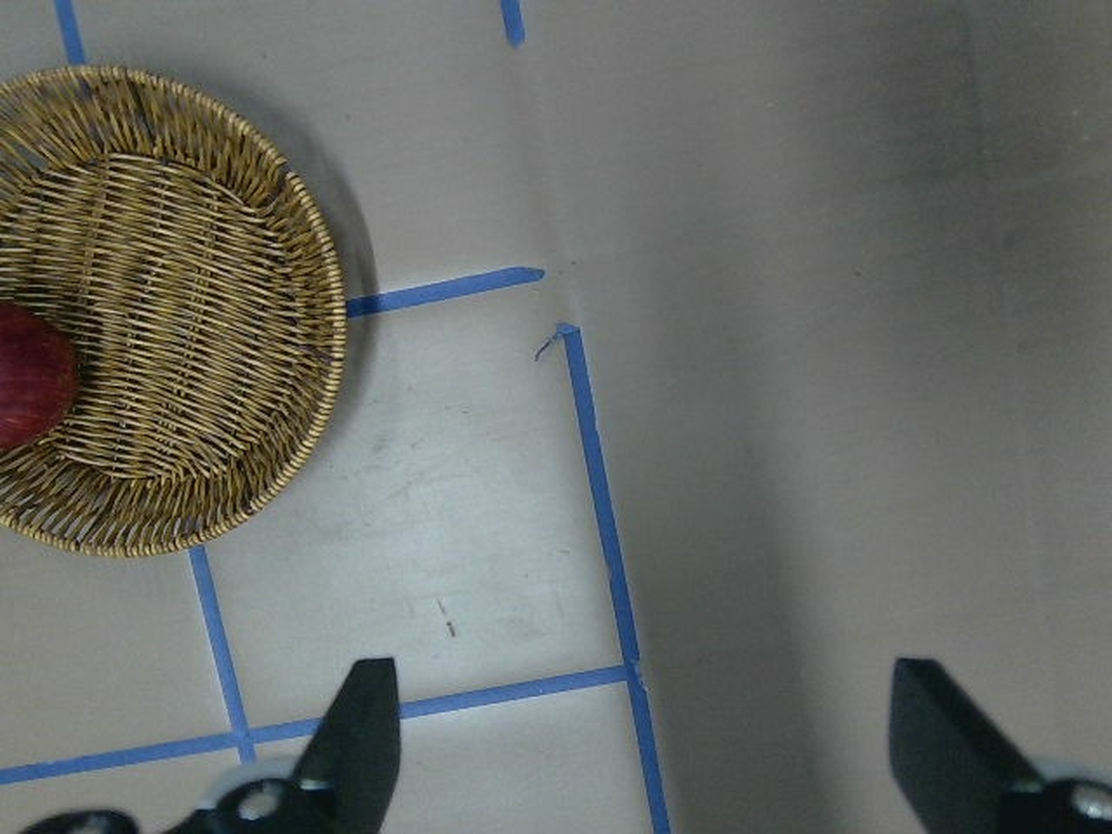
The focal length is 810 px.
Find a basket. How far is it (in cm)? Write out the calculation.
Position in the image: (164, 238)
Opposite edges: (172, 82), (172, 549)
Size in pixels = 549 - 82 = 467 px
True size: about 23.9 cm
Distance = focal length * true size / size in pixels = 810 * 23.9 / 467 = 41.5 cm
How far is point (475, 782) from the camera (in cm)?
49.3
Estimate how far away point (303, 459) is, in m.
0.42
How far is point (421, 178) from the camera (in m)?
0.44
